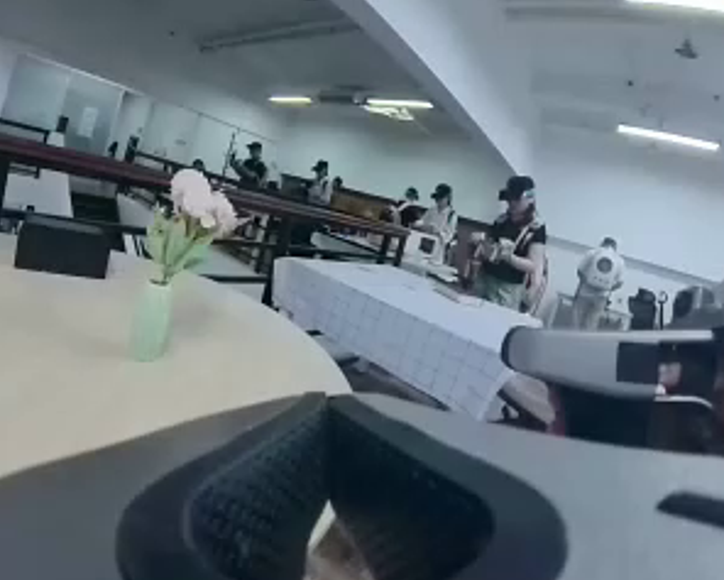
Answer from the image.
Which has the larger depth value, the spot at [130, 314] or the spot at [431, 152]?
the spot at [431, 152]

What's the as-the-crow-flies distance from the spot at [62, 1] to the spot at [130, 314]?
5656 millimeters

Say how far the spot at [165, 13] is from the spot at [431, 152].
4703 millimeters

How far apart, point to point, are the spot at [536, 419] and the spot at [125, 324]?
1115 millimeters

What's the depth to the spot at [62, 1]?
3009 millimeters

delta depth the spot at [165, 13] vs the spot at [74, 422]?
3691 millimeters

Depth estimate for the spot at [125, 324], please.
603 millimeters

